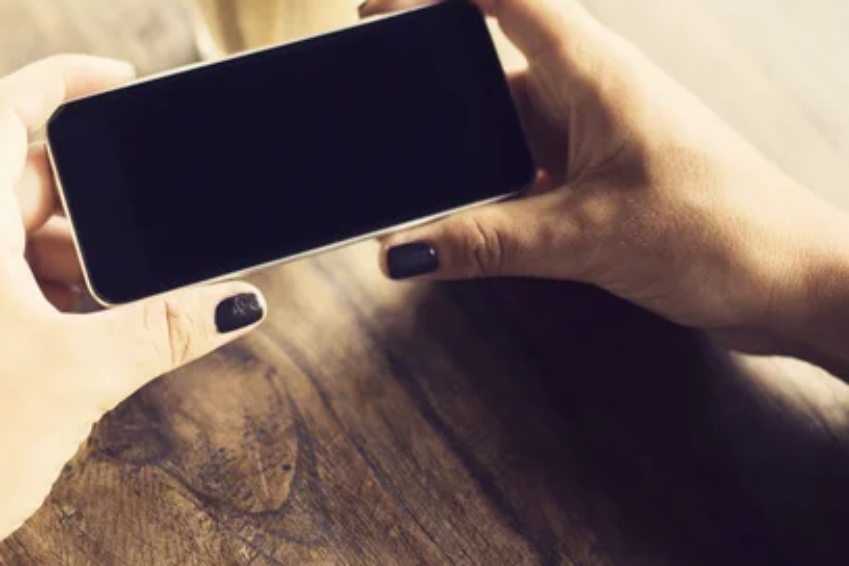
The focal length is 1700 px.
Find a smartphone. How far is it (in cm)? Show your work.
Pixel: (288, 150)
Endpoints: (67, 209), (508, 92)
Apparent span = sqrt((508 - 67)^2 + (209 - 92)^2) = 456 px
Real span: about 13.3 cm
Distance = focal length * real span / apparent span = 1700 * 13.3 / 456 = 49.6 cm
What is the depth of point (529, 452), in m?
0.51
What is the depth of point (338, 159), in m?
0.49
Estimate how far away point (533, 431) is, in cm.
50.9
